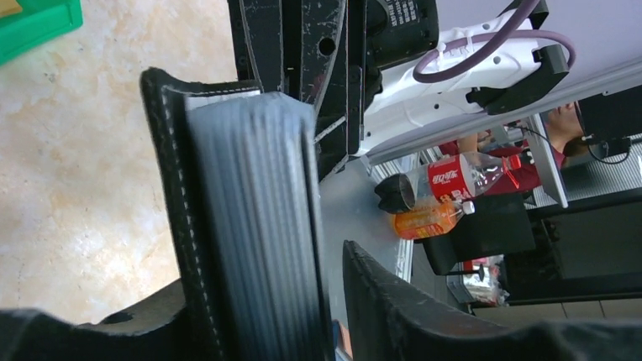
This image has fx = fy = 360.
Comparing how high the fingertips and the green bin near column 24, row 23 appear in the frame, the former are lower.
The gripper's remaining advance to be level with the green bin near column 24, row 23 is 26.4 centimetres.
